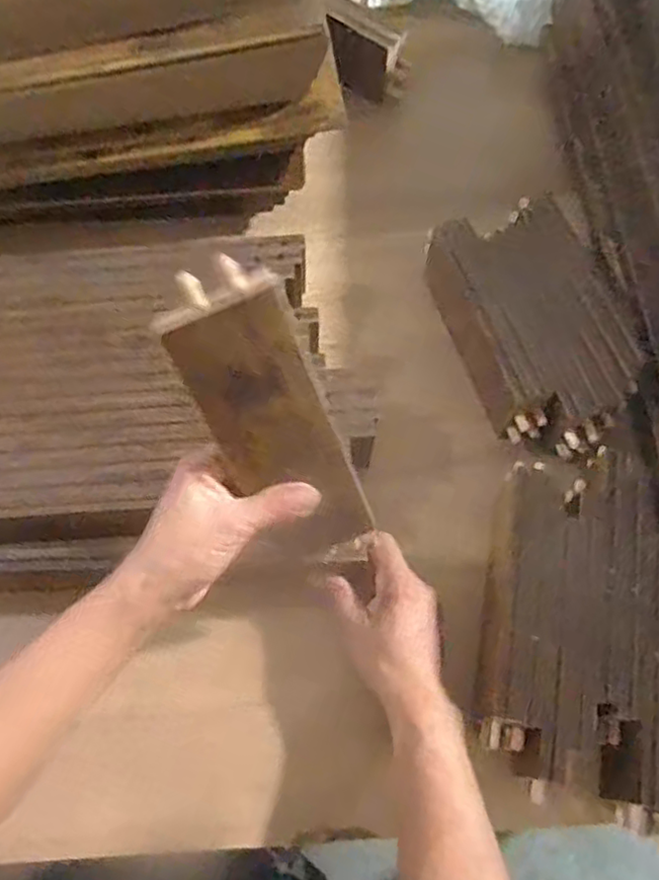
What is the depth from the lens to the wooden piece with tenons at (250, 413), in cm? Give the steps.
Opposite edges: (218, 258), (343, 569)
True size parallel to the image plane ≈ 18.6 cm
Size in the image = √((343 - 218)² + (569 - 258)²) = 335 px
Focal length ≈ 650 px
Depth = focal length · true size / size in the image = 650 · 18.6 / 335 = 36.1 cm
